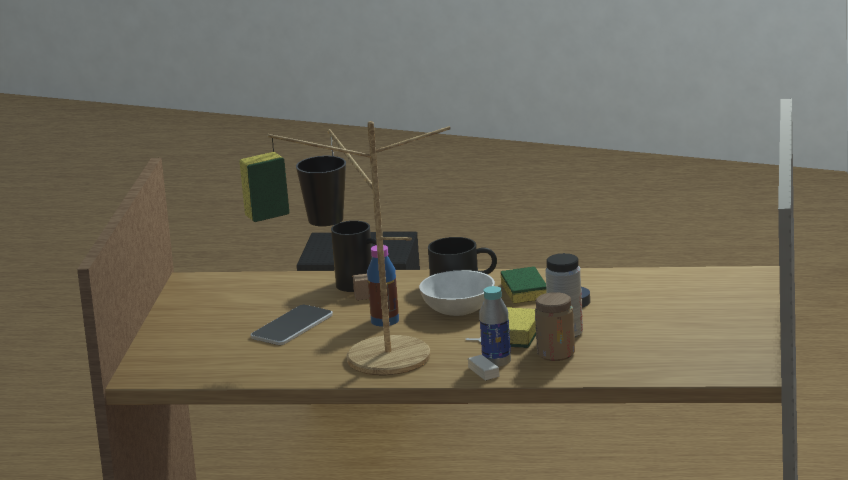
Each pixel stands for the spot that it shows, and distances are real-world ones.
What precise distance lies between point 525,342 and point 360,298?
0.40 m

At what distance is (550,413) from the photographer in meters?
6.43

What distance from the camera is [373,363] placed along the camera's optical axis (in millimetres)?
4546

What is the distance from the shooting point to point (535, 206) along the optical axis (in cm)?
776.0

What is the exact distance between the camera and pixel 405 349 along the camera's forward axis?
459.3 cm

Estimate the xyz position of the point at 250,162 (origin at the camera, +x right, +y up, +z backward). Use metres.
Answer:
(-0.285, 0.127, -4.327)

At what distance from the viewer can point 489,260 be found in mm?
7388

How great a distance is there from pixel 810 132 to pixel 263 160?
12.511 feet

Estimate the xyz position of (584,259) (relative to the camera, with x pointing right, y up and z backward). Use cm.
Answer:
(44.8, -5.4, -734.9)

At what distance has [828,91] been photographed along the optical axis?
25.567ft

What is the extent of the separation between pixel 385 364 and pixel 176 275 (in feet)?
2.13

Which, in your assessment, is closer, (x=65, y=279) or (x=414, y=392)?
(x=414, y=392)

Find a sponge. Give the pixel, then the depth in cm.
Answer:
(264, 186), 433.7 cm

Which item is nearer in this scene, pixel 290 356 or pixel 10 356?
pixel 290 356

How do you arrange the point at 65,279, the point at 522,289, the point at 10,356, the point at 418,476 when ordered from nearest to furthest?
the point at 522,289, the point at 418,476, the point at 10,356, the point at 65,279

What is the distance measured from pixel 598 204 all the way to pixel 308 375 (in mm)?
3286

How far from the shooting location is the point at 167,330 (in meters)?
4.78

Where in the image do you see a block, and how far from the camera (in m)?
(483,367), 4.487 m

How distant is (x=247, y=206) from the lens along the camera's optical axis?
4.36m
